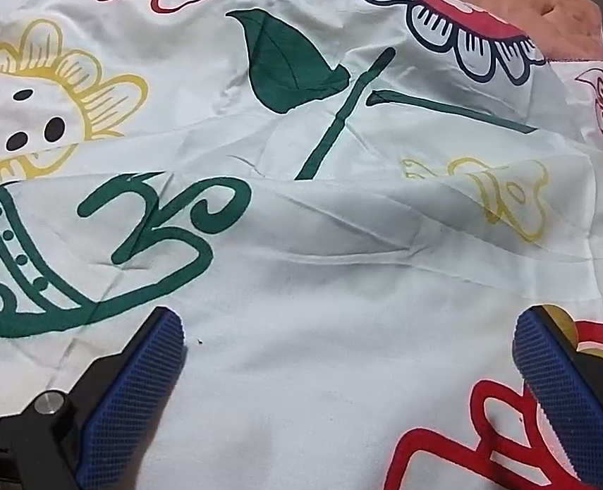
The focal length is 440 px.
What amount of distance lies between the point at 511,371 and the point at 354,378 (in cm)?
6.5

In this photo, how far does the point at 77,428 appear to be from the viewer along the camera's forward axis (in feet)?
0.24

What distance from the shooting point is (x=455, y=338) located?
15.5cm

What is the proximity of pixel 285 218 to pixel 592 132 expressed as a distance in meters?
0.39

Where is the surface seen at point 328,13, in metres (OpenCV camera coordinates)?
(0.018, -0.182, 0.309)

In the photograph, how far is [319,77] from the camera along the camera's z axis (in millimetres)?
301

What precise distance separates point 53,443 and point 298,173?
0.17m

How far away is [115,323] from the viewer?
0.12 metres

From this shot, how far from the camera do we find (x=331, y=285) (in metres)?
0.15

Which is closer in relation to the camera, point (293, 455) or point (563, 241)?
point (293, 455)

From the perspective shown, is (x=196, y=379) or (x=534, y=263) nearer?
(x=196, y=379)

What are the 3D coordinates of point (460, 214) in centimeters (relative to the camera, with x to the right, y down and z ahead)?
(6.8, -1.2, 17.6)

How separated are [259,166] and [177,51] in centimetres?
17.7

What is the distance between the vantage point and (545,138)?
258mm

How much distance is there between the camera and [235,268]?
0.487ft

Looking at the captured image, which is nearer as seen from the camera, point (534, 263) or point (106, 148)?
point (534, 263)

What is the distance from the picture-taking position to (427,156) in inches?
8.56

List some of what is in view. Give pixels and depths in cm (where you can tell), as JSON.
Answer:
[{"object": "floral bed sheet", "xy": [350, 238], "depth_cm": 15.9}, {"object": "fruit", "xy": [560, 318]}]
